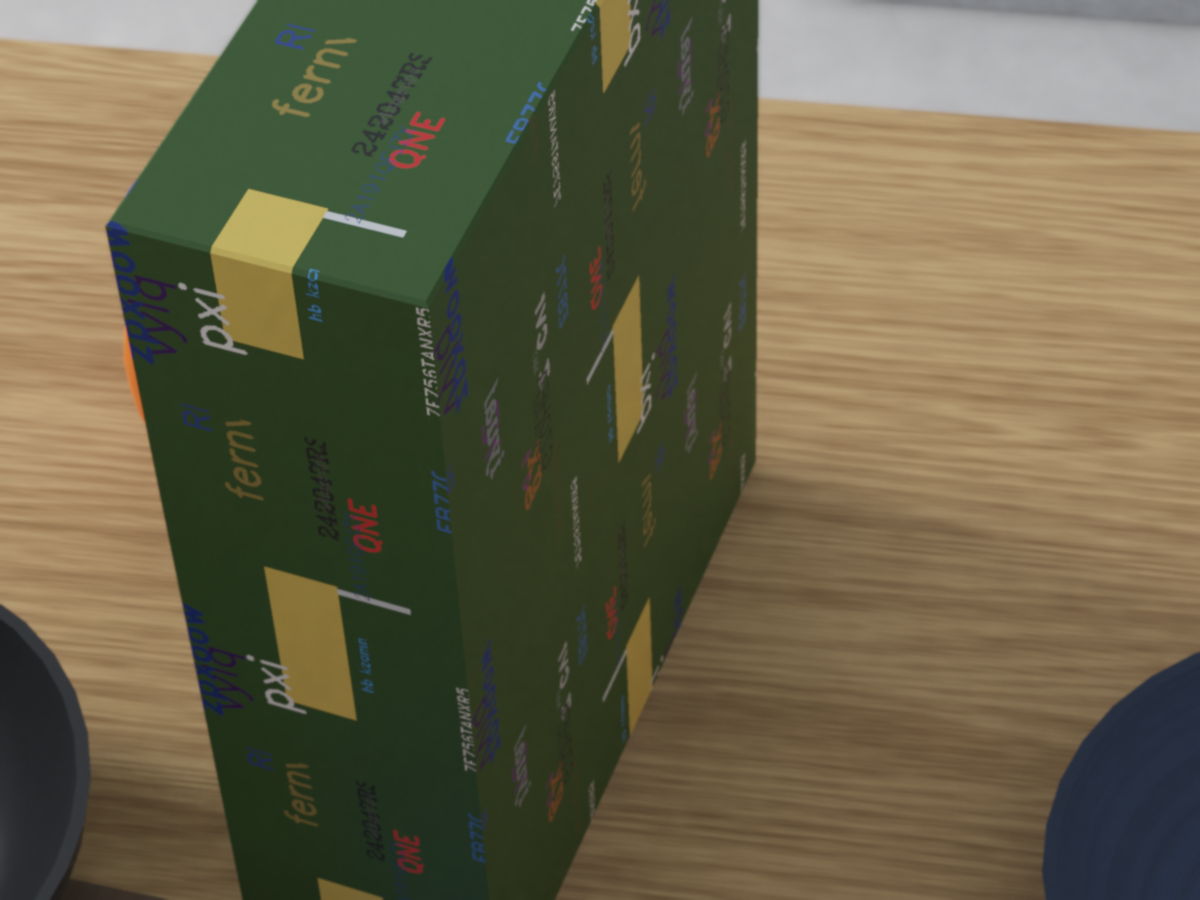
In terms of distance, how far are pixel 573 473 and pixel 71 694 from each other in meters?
0.135

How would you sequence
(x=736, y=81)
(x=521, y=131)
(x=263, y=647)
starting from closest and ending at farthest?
1. (x=521, y=131)
2. (x=263, y=647)
3. (x=736, y=81)

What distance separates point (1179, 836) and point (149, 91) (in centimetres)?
36.3

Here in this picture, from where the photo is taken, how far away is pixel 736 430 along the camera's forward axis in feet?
2.532

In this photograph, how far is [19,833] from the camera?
71.9 centimetres

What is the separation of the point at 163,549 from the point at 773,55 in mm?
1402

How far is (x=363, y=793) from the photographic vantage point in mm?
652

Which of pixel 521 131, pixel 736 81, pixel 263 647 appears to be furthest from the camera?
pixel 736 81

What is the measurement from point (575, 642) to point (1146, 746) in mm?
133

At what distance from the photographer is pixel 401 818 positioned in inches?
25.73

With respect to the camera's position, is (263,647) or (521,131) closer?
(521,131)

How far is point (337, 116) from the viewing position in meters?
0.565

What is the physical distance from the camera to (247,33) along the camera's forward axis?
58.0 cm

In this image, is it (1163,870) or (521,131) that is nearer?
(521,131)

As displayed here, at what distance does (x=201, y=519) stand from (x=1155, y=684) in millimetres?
230

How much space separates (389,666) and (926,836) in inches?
6.51

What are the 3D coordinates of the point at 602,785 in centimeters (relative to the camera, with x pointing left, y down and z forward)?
(-0.1, 7.6, 73.3)

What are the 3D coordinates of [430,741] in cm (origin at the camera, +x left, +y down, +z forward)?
(3.3, 5.6, 62.9)

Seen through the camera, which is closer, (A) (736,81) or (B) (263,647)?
(B) (263,647)

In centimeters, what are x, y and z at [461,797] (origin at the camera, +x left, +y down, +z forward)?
(2.7, 6.8, 64.0)

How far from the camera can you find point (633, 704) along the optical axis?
29.20 inches

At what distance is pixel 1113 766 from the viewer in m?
0.710

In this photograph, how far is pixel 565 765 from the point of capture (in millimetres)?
696
